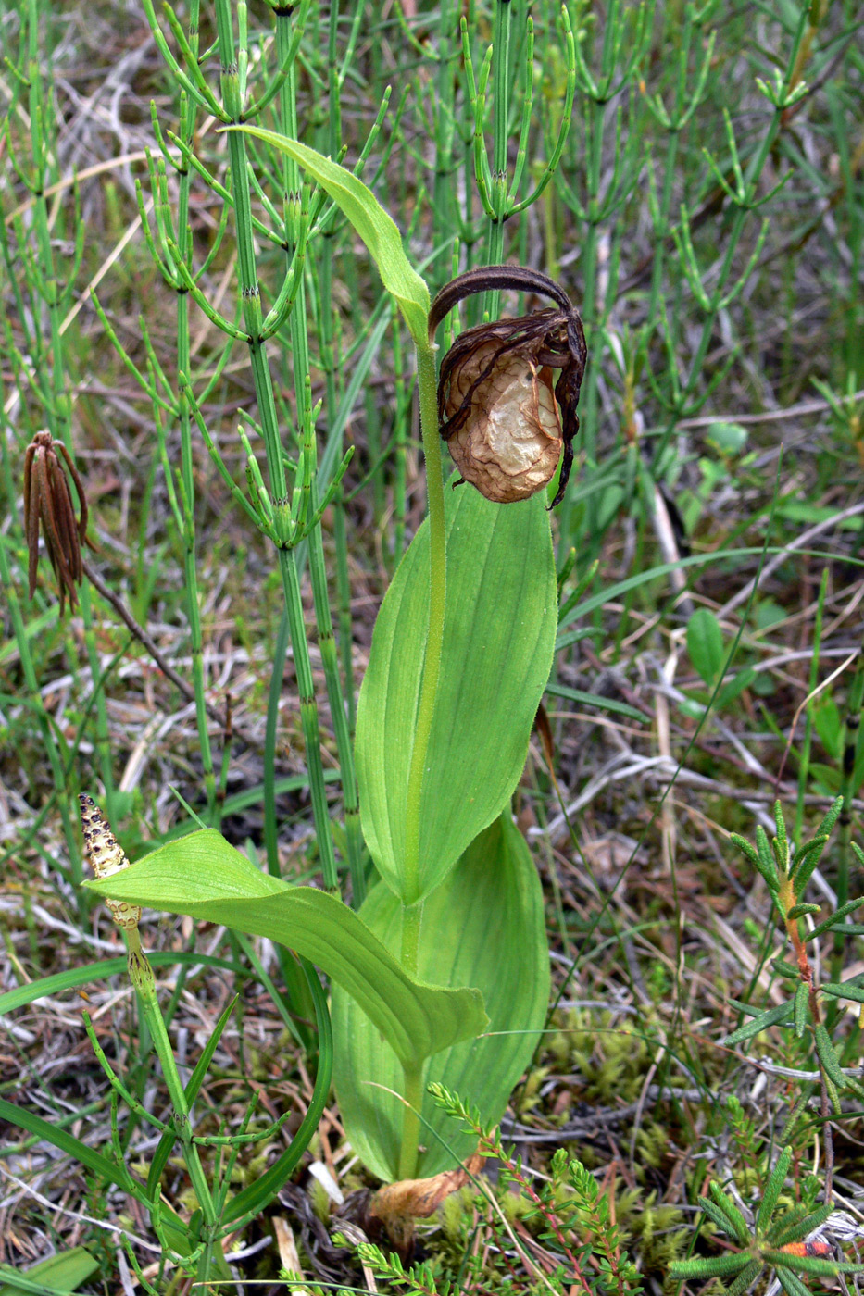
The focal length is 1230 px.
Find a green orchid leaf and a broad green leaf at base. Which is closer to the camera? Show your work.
Green orchid leaf: pixel (466, 683), depth ≈ 29.2 cm
Broad green leaf at base: pixel (300, 929), depth ≈ 25.0 cm
Compare the depths: 25.0 < 29.2
Closer to the camera: broad green leaf at base
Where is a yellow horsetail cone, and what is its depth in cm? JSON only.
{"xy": [106, 858], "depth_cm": 23.0}
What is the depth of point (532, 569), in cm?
29.0
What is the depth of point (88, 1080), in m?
0.354
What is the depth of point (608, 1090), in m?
0.348
